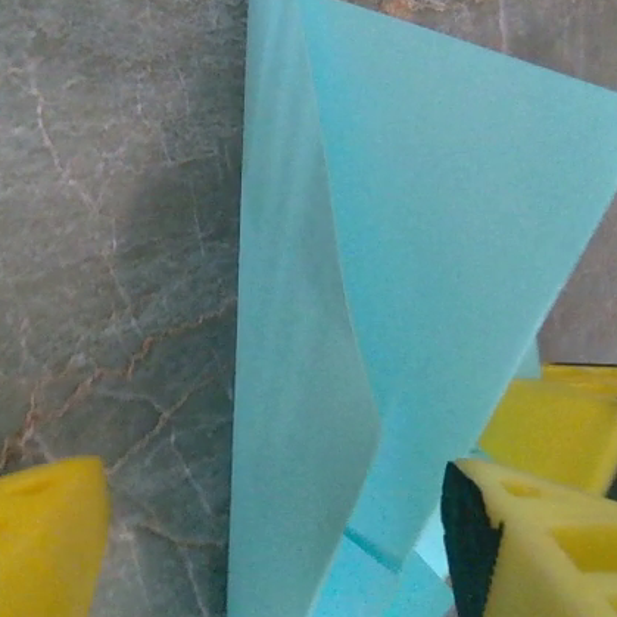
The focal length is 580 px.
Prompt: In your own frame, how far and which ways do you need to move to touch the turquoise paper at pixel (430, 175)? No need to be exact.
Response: right: 29 mm, up: 42 mm, forward: 37 mm

